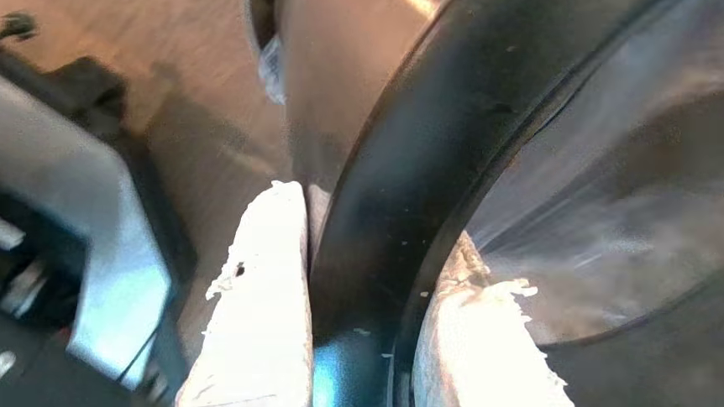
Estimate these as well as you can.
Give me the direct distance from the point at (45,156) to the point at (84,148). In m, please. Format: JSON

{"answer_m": 0.041}

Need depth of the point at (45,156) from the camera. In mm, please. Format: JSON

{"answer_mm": 500}

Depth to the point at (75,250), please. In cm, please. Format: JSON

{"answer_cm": 53.6}

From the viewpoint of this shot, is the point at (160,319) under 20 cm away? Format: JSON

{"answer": false}

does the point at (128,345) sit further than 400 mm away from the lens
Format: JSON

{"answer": true}

